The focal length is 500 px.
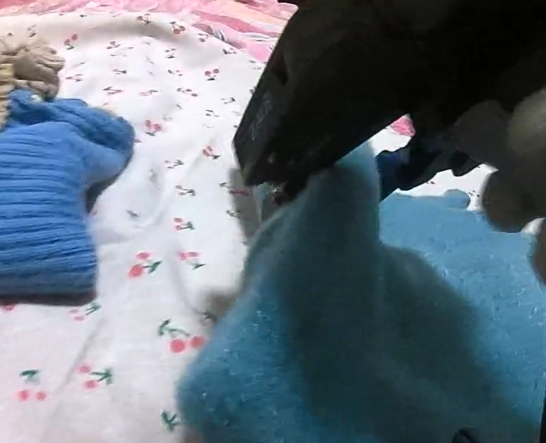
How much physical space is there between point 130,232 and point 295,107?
11.6 centimetres

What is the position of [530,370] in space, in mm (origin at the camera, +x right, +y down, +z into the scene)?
(115, 64, 192)

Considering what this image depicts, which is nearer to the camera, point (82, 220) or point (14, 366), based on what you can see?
point (14, 366)

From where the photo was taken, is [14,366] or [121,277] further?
[121,277]

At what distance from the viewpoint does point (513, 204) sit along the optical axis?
0.144 metres

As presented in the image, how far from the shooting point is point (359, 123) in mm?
146

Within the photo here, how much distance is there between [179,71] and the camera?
0.455m

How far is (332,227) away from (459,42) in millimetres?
79

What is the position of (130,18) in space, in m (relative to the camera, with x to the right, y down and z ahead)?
(-0.151, -0.214, 0.471)

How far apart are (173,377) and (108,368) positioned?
24 millimetres

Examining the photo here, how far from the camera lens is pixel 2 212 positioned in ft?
0.554

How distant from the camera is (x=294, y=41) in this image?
13.4cm

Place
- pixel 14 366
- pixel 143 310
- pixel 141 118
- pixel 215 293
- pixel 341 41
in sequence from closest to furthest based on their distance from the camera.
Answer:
pixel 341 41 < pixel 14 366 < pixel 143 310 < pixel 215 293 < pixel 141 118

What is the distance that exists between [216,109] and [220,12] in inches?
18.00

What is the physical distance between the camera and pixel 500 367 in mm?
189

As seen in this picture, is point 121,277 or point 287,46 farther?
point 121,277

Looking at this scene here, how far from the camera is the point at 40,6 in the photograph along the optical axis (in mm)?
634

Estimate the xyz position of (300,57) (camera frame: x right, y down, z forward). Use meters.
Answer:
(0.006, -0.045, 0.131)

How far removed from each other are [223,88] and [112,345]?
1.091 feet

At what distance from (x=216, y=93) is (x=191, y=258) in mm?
255

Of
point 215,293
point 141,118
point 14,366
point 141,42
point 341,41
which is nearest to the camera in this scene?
point 341,41

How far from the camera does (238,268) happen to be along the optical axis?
24.3 cm

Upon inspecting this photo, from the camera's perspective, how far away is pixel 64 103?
257 millimetres
